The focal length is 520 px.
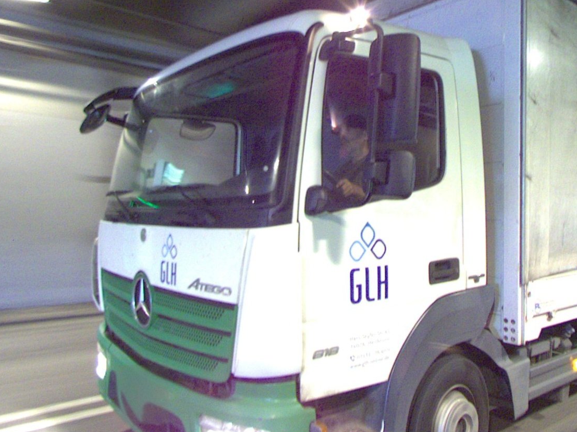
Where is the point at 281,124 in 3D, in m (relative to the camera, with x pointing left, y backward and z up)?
(0.06, -4.59, 0.78)

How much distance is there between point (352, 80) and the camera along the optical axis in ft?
8.00

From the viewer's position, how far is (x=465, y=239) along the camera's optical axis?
9.49 feet

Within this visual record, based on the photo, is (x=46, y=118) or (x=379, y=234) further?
(x=46, y=118)

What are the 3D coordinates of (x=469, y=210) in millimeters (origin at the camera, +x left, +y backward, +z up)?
(-1025, -2924, 28)

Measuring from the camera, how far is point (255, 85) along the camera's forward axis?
3126 mm

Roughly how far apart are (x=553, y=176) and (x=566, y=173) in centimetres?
18

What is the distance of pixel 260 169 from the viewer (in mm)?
4584

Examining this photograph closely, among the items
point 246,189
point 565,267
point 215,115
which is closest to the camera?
point 246,189

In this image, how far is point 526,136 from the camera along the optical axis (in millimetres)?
3151

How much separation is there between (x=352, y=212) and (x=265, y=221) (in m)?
0.42

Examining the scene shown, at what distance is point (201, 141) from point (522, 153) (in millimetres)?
2348

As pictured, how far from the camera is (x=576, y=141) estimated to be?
131 inches

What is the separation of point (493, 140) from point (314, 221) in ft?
4.54

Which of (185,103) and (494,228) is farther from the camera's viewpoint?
(185,103)

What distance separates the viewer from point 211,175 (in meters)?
3.10

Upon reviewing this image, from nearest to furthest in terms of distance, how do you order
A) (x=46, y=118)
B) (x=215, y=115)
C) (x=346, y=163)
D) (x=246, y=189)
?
(x=346, y=163)
(x=246, y=189)
(x=215, y=115)
(x=46, y=118)

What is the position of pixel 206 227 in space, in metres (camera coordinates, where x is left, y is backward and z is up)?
(0.46, -2.91, -0.06)

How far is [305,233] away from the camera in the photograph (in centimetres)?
229

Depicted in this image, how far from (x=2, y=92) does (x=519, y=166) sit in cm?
784

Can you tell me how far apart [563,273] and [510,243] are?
377 millimetres

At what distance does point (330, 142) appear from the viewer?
93.5 inches

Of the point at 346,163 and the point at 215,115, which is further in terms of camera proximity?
the point at 215,115
